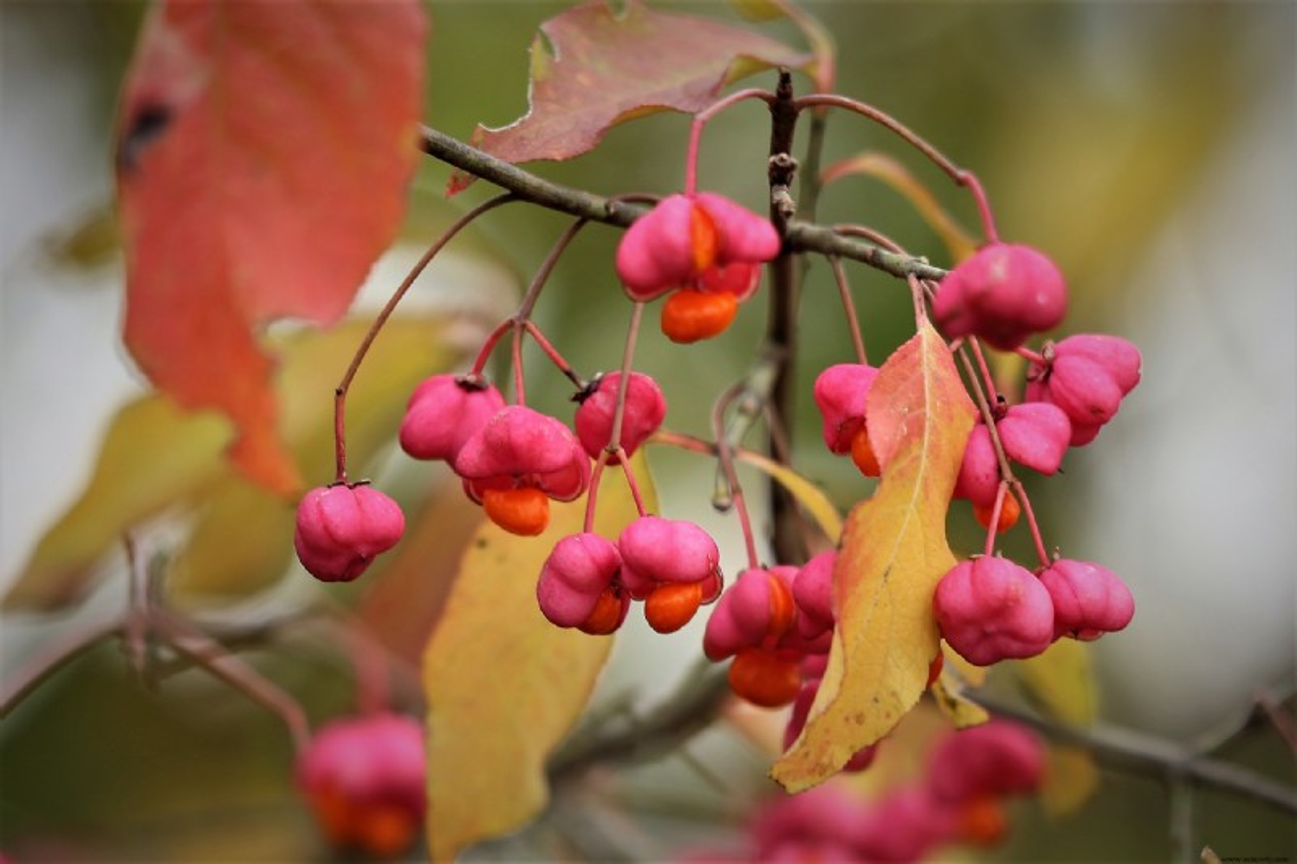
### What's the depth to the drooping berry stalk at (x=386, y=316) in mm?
202 mm

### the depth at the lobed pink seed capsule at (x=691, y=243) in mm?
194 mm

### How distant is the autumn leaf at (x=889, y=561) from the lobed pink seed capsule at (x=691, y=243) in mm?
32 mm

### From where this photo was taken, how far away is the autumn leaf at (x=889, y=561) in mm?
192 mm

